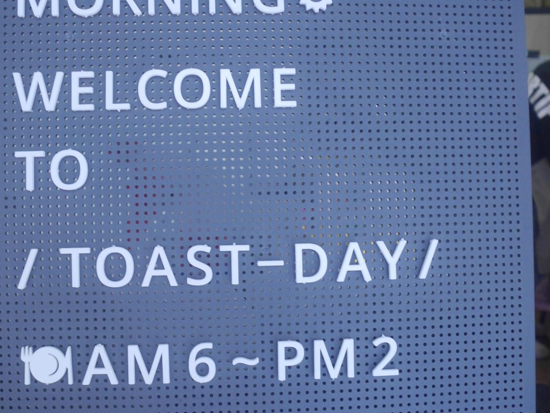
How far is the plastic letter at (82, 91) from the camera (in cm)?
34.9
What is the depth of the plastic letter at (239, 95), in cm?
35.4
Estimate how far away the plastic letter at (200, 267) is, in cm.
35.1
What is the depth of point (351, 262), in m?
0.354
